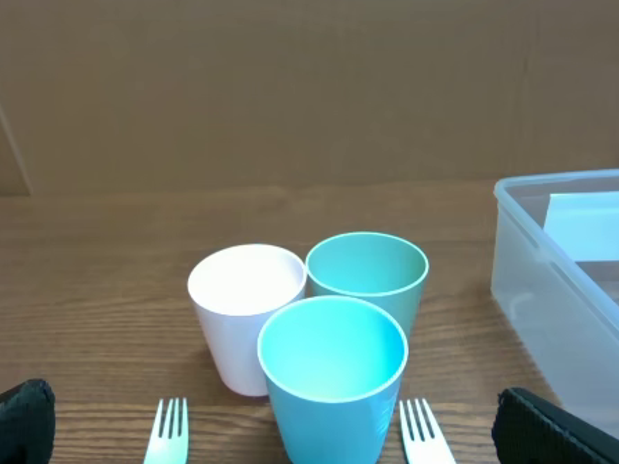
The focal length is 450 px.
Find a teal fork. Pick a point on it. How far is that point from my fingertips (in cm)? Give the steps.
Where the fingertips would meet: at (274, 403), depth ≈ 9.5 cm
Teal fork: at (168, 443), depth ≈ 27.4 cm
Ahead = object depth - fingertip depth = 27.4 - 9.5 = 17.9 cm
Right of the fingertips ≈ -6.7 cm
Down from the fingertips ≈ 8.9 cm
Straight-line distance = √(ahead² + right² + down²) = √(17.9² + (-6.7)² + 8.9²) = 21.1 cm
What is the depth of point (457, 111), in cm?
55.5
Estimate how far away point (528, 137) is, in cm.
56.5
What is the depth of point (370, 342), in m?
0.256
